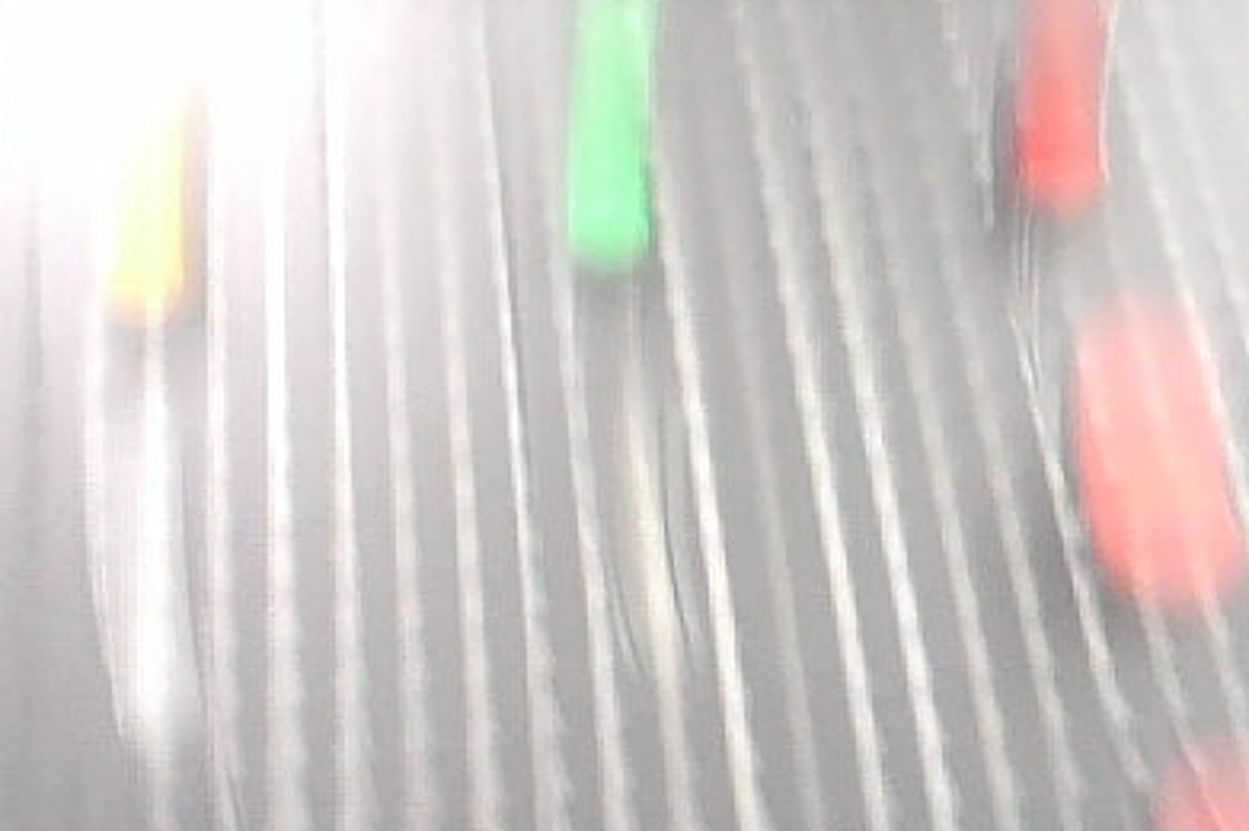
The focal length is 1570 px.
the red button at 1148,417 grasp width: 4.1 cm
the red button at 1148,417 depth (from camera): 42.3 cm
